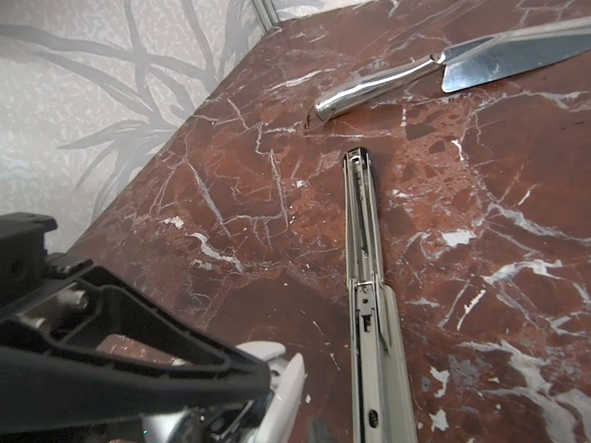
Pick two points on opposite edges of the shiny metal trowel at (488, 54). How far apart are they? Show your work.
Physical span ≈ 4.3 cm
Edge pixels: (483, 36), (496, 80)
Span in pixels = √((496 - 483)² + (80 - 36)²) = 46 px
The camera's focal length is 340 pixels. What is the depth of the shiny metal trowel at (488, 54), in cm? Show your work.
Distance = focal length · physical span / span in pixels = 340 · 4.3 / 46 = 31.8 cm
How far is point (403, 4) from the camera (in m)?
0.501
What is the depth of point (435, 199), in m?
0.287
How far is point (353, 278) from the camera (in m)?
0.255
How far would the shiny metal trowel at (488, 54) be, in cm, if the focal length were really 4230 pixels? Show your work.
Distance = focal length · physical span / span in pixels = 4230 · 4.3 / 46 = 395.4 cm
